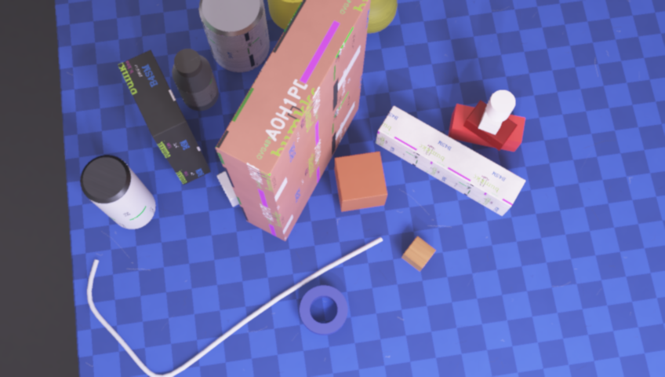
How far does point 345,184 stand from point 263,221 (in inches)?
4.05

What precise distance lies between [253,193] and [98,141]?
0.297 metres

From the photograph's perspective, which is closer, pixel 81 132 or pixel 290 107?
pixel 290 107

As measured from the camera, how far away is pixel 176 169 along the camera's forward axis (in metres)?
0.909

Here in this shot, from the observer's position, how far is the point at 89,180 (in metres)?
0.832

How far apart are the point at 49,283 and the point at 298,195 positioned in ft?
2.834

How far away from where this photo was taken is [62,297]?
5.072ft

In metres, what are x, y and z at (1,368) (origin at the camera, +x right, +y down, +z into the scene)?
(-0.623, 0.339, 1.510)

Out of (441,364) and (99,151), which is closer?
(441,364)

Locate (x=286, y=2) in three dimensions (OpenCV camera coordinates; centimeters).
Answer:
(-5.5, -22.0, 95.2)

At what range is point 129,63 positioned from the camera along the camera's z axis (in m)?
0.815

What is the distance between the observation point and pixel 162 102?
804 mm

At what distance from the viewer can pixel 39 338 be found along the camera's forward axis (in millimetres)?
1526

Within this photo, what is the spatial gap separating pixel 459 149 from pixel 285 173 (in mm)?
271

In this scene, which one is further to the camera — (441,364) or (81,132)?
(81,132)

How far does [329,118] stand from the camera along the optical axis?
83.0 cm

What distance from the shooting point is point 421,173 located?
3.205 ft
